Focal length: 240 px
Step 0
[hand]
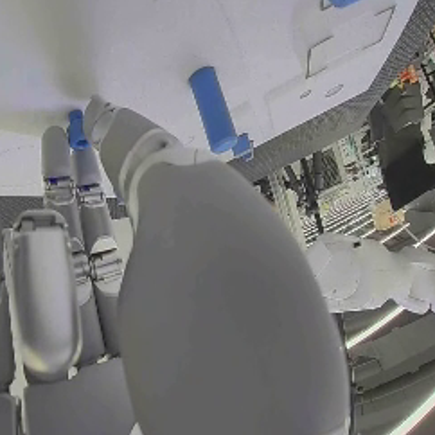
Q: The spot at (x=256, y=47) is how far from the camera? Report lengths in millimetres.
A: 145 mm
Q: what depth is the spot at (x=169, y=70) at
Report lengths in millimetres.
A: 128 mm
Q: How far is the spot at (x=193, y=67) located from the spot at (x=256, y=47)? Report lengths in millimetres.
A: 45 mm
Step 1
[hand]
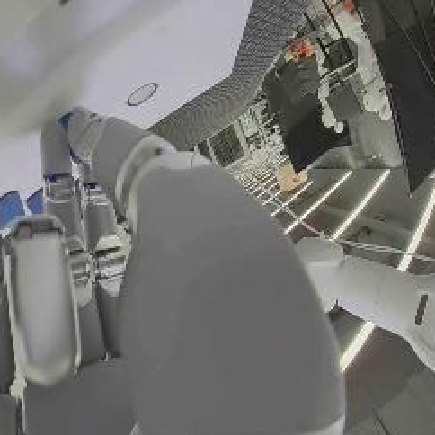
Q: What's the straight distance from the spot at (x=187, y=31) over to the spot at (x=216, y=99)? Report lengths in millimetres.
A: 196 mm
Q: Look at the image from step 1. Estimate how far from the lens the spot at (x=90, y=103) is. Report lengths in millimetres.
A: 111 mm
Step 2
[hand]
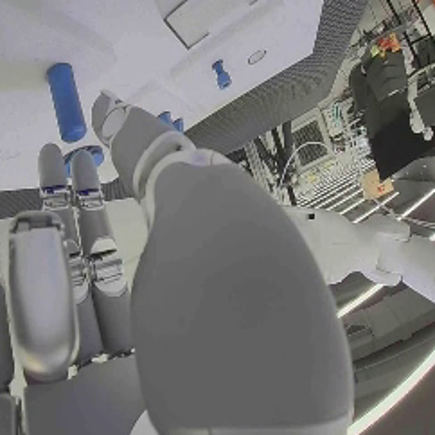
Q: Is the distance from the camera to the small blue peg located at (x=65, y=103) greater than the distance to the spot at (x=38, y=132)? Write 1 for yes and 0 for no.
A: 0
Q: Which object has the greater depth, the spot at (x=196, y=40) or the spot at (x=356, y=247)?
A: the spot at (x=356, y=247)
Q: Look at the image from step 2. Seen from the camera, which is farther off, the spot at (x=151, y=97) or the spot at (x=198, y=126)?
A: the spot at (x=198, y=126)
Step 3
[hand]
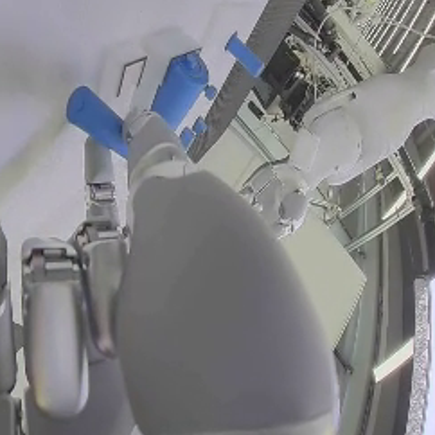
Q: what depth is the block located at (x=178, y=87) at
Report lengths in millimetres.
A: 145 mm
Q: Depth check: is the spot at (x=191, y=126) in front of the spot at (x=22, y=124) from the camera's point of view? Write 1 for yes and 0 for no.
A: 0
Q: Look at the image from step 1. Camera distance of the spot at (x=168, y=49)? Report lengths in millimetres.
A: 117 mm
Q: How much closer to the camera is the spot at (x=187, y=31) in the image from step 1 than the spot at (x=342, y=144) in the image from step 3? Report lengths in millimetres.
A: 258 mm
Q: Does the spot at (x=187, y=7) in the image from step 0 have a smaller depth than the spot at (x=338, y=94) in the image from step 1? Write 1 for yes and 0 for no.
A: 1
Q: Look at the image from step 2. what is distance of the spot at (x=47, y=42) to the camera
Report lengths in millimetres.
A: 98 mm
